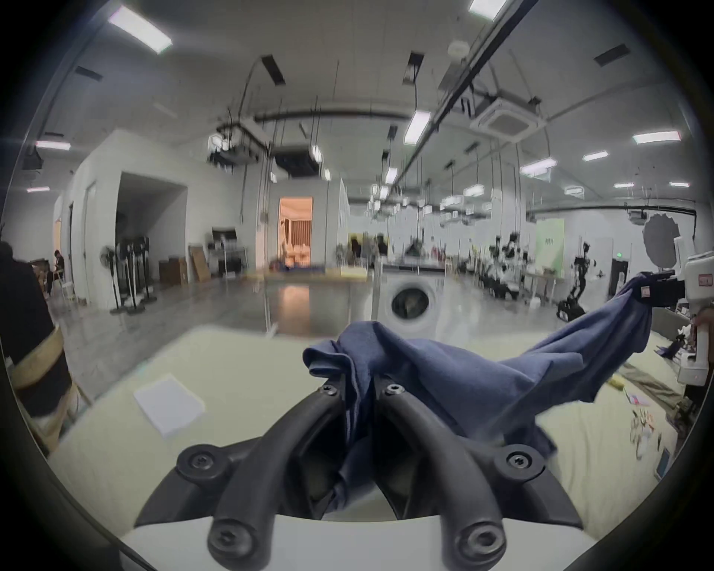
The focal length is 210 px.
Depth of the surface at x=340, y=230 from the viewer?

665.3cm

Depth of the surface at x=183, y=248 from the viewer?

368.4cm

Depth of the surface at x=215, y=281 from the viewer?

427.1cm

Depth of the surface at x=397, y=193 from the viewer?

763.6cm

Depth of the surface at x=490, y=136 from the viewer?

518.4cm

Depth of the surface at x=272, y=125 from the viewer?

491.0cm

